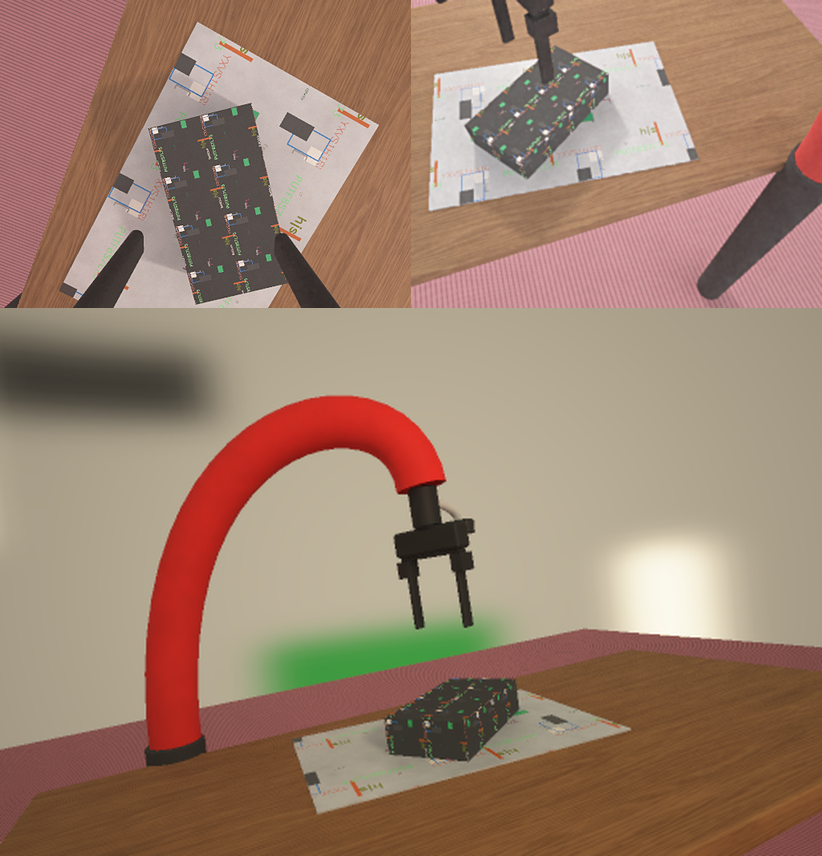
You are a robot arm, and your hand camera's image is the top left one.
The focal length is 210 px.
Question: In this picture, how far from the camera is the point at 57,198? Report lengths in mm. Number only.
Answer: 307

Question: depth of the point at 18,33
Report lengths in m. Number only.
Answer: 1.062

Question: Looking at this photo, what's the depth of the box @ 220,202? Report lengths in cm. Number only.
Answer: 25.2

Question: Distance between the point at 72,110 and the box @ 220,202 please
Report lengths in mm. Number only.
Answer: 1129

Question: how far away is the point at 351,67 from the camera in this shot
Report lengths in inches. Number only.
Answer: 11.5

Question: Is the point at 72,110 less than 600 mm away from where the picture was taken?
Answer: No.

